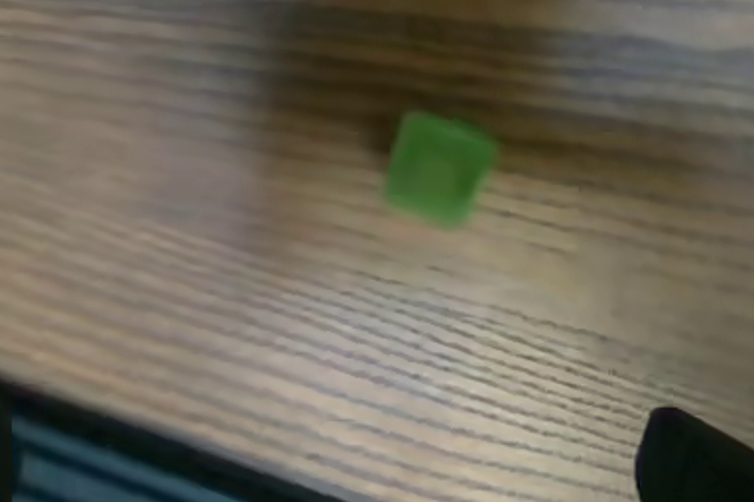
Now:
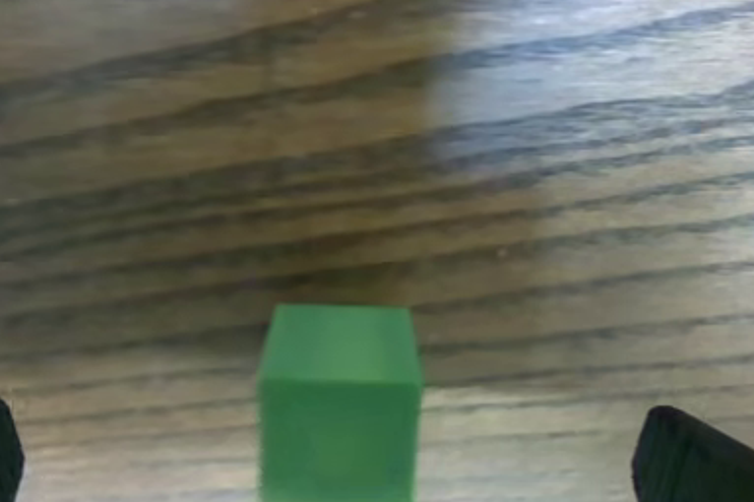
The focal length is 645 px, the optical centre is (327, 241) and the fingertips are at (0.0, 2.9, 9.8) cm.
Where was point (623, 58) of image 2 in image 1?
[661, 13]
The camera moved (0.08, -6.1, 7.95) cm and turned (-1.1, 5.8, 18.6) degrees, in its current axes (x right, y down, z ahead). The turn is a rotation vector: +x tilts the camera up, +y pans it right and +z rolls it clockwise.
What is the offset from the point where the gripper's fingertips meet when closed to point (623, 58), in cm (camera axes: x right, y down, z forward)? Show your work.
Same point in image 1: (661, 13)
Lens distortion: small
Without the rotation = (661, 13) rotated by (1.1, -5.8, -18.6) degrees = (498, -73)
Shift in y = -73 − 58 = -131 px
Pixels from centre = -73 − 241 = -314 px
Depth = (focal length × move down − pixels from centre × move ahead) ÷ shift = (645 × (-6.1) − (-314) × 7.95) ÷ (-131) = (-3934.5 − (-2496.3)) ÷ (-131) = -1438.2 ÷ (-131) = 11.0 cm
Right of the camera = (x − centre x) × depth ÷ focal length = (623 − 327) × 11.0 ÷ 645 = 5.0 cm
Down from the camera = (y − centre y) × depth ÷ focal length = (58 − 241) × 11.0 ÷ 645 = -3.1 cm
Offset = (right, down, depth) − fingertips = (5.0, -3.1, 11.0) − (0.0, 2.9, 9.8) = (5.0, -6.0, 1.2) cm
Between the fingers? no
